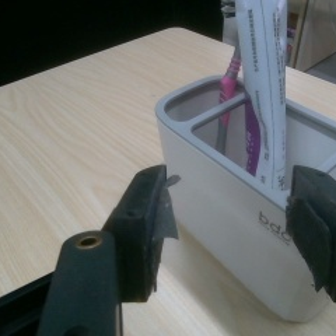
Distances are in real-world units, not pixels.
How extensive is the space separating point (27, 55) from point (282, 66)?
609 millimetres

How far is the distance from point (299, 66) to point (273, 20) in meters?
1.751

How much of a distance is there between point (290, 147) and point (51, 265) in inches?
8.30

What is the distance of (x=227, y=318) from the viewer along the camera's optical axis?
0.212 m

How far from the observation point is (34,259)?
0.864ft

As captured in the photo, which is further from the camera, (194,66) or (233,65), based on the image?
(194,66)

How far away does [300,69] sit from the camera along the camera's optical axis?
1.697m

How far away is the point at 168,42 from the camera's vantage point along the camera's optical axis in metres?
0.563

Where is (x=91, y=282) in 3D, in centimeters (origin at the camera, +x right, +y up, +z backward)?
(-1.4, -2.1, -5.9)

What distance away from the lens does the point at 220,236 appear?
21.3 cm

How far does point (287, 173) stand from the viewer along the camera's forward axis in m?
0.217

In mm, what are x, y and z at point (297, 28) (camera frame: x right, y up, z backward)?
(686, 738, -1538)

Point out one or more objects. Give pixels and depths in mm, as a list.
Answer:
- tube (266, 77): 173 mm
- holder (233, 202): 174 mm
- toothbrush (227, 87): 217 mm

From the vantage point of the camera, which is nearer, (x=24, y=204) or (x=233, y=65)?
(x=233, y=65)

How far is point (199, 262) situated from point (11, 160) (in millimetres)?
243

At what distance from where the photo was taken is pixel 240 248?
197 mm

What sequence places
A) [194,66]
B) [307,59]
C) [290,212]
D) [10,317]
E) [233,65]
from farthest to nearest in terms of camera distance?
[307,59] > [194,66] > [233,65] > [290,212] > [10,317]

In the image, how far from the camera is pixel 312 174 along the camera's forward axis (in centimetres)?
9.1
